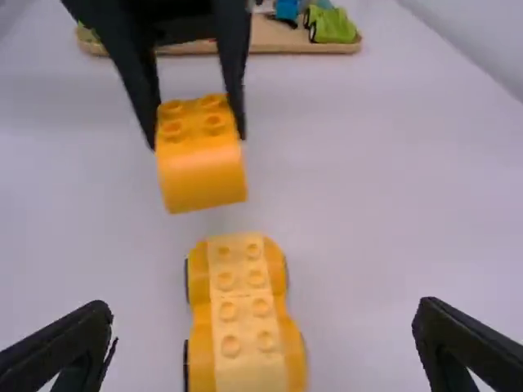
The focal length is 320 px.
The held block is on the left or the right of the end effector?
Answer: Left.
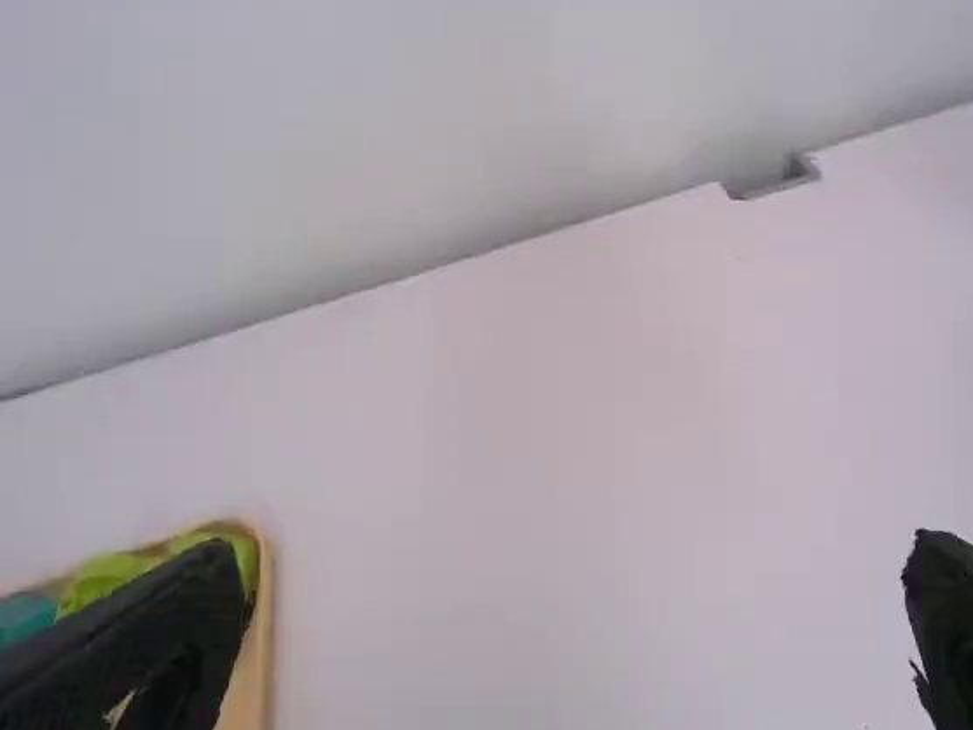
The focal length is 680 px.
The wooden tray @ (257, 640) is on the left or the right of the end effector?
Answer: Left.
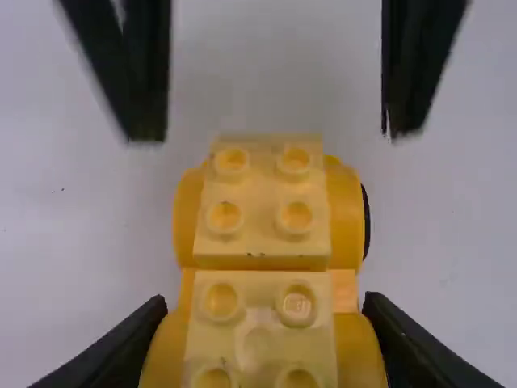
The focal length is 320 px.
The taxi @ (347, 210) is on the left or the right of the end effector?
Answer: Right.
